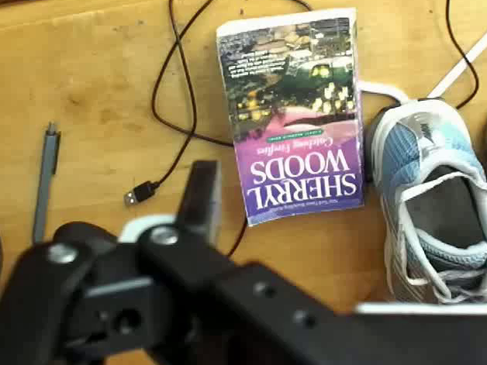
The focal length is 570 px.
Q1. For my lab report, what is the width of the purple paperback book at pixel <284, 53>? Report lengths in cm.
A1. Around 10.5 cm.

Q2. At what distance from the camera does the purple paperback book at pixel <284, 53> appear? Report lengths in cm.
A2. Around 44.1 cm.

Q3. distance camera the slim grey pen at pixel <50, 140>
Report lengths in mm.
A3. Around 518 mm.

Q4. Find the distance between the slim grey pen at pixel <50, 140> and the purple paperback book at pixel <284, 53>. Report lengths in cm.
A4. Around 23.5 cm.

